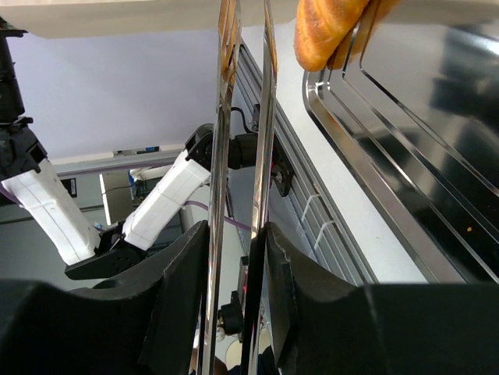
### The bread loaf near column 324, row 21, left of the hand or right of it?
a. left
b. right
b. right

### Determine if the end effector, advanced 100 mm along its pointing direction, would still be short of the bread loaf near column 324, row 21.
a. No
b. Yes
b. Yes

